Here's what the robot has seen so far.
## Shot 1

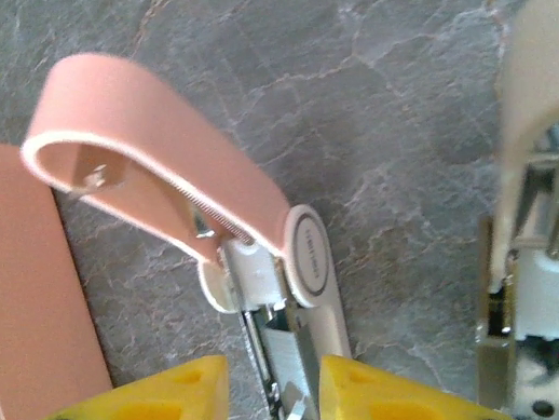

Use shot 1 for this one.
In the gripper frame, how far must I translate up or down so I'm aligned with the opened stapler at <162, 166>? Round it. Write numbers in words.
Up five centimetres.

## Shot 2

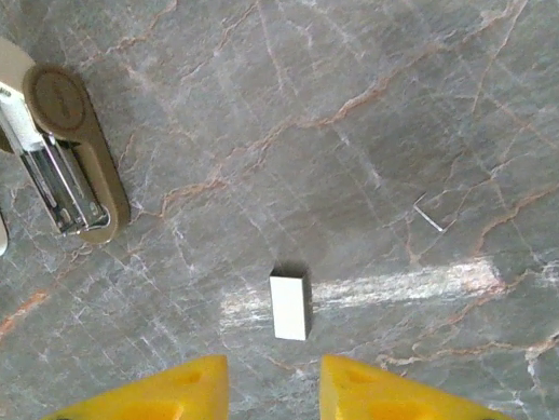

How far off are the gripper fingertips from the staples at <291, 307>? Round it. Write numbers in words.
Six centimetres.

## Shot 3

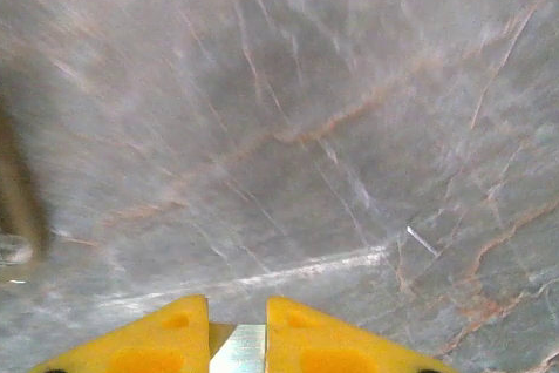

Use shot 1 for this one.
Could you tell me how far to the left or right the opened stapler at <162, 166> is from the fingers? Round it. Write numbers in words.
Left two centimetres.

